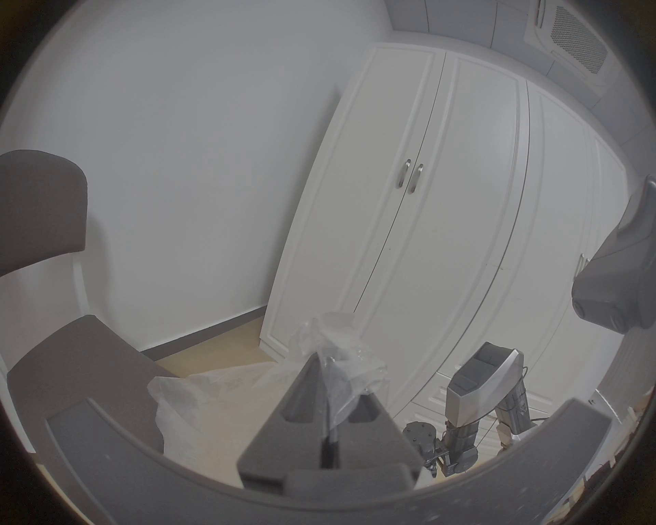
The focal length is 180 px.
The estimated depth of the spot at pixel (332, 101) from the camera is 32 inches.
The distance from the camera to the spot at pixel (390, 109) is 21 inches.
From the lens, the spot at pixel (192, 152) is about 17 inches away.
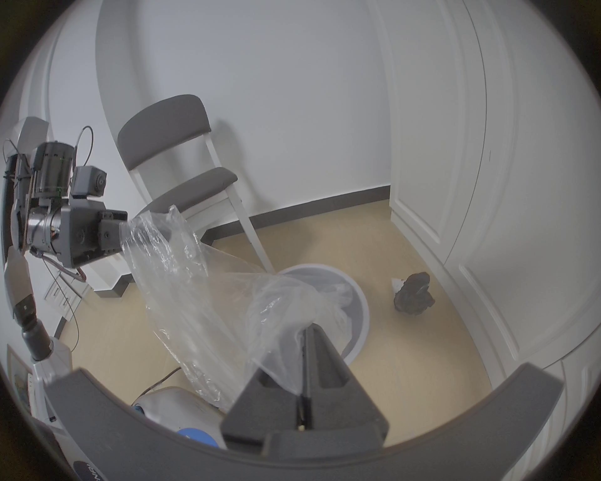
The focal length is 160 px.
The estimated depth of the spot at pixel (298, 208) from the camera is 36 inches.
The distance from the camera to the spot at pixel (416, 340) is 14 inches.
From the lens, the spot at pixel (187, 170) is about 28 inches away.
